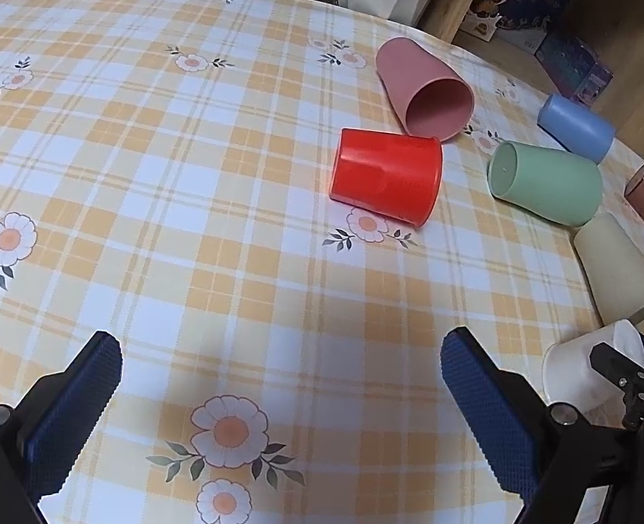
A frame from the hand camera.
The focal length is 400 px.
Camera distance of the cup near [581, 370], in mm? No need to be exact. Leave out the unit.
232

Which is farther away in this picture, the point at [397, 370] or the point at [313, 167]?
point at [313, 167]

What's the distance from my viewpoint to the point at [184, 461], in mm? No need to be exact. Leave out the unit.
170

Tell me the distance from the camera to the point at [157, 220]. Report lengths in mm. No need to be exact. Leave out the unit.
230

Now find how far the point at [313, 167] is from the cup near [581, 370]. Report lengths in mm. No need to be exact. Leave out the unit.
253

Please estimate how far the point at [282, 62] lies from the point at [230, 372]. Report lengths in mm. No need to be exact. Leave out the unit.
299

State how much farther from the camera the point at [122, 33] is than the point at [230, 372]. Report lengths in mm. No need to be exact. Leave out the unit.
115

